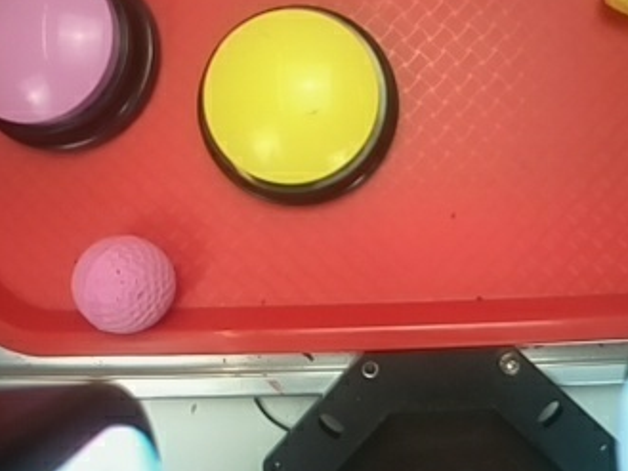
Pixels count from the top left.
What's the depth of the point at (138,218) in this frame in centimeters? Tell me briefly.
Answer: Estimated at 30.8cm.
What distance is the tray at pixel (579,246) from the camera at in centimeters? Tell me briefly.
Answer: About 28.4cm.
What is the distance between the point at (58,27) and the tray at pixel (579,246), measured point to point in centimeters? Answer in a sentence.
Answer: I'd say 25.2cm.
